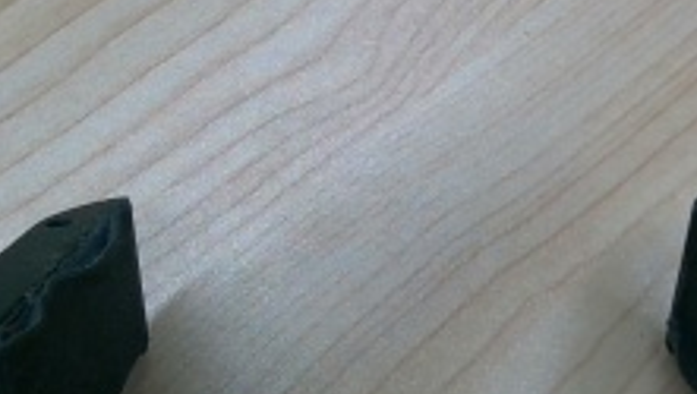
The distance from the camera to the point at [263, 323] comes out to 10.3 cm.
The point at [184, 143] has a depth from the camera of 11.8 cm.
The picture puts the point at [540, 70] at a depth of 12.5 cm.
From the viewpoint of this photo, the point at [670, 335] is 10.0 cm away.
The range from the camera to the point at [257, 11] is 13.2 cm.
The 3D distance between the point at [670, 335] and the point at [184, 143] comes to 8.4 cm.
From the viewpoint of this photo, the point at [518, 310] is 10.3 cm away.
